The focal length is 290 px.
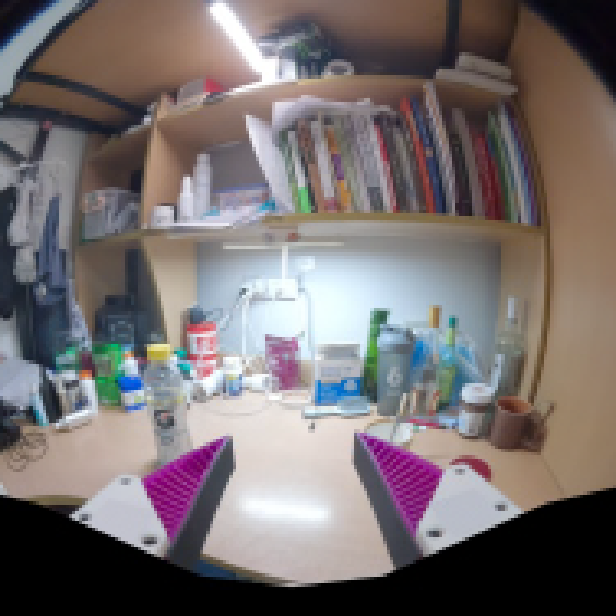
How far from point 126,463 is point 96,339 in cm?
62.2

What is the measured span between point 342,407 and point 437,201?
21.22 inches

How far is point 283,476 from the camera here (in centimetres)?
44.3

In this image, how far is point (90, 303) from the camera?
0.831m

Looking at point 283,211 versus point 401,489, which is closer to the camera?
point 401,489

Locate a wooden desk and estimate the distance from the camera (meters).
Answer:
(270, 486), 0.413 meters

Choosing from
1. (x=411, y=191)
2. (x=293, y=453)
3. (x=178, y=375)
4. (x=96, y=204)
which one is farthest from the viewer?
(x=96, y=204)

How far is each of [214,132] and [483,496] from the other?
1006 millimetres

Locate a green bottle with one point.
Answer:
[375,358]

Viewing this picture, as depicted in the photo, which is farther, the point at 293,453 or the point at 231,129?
the point at 231,129

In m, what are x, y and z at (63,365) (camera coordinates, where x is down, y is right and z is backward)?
(0.157, -0.722, -0.600)

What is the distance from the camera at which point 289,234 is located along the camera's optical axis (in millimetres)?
657

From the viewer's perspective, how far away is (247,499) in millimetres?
375

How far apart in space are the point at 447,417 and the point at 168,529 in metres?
0.721

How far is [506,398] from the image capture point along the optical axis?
0.537 metres

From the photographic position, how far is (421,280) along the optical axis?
2.997 feet

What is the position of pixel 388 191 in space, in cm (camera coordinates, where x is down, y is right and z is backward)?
(-25.6, 17.7, -57.5)

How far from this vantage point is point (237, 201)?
87.8cm

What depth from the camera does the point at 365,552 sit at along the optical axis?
0.876ft

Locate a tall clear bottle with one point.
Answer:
(162,391)
